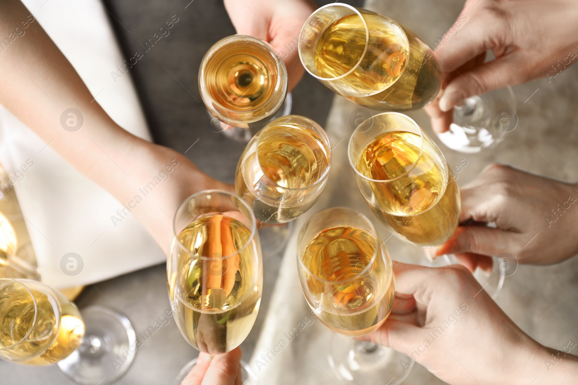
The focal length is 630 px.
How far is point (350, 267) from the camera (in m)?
0.434
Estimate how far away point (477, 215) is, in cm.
47.9
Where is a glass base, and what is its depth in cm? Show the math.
Pixel: (248, 131)
Endpoints: (223, 133), (292, 105)
Apparent span = sqrt((292 - 223)^2 + (133 - 105)^2) = 74 px
Real span ≈ 6.5 cm
Depth = focal length * real span / apparent span = 630 * 6.5 / 74 = 55.3 cm
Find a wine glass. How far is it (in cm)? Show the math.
Pixel: (409, 185)
Endpoints: (366, 119), (494, 296)
Apparent span = sqrt((494 - 366)^2 + (296 - 119)^2) = 218 px
Real span ≈ 14.7 cm
Depth = focal length * real span / apparent span = 630 * 14.7 / 218 = 42.5 cm
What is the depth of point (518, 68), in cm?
49.3
